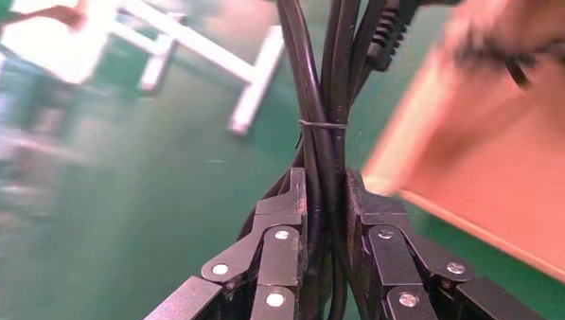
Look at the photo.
Operator: distance camera the surface at 554,235
Robot: 32.3 centimetres.
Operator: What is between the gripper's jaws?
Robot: a bundle of black cables
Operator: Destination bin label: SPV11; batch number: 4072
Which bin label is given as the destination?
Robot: SPV11
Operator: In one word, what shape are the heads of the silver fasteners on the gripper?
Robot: round
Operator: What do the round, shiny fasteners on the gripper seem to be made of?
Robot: metal
